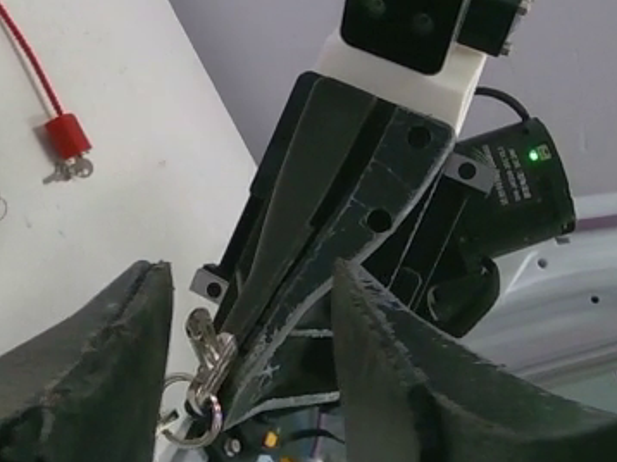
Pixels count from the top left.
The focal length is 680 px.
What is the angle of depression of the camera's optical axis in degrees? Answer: 20°.
